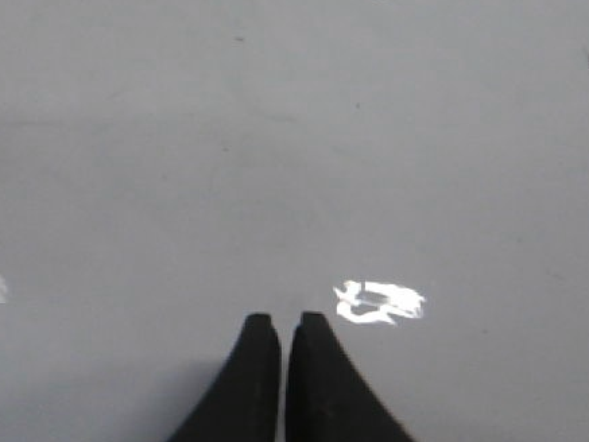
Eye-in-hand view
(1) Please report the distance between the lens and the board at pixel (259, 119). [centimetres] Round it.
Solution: 15 cm.
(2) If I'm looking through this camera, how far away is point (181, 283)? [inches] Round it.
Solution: 6 in.
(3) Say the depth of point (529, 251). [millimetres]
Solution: 145 mm.
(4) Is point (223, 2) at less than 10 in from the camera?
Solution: Yes.
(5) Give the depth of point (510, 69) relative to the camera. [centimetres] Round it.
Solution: 15 cm.
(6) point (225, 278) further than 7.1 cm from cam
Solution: Yes.
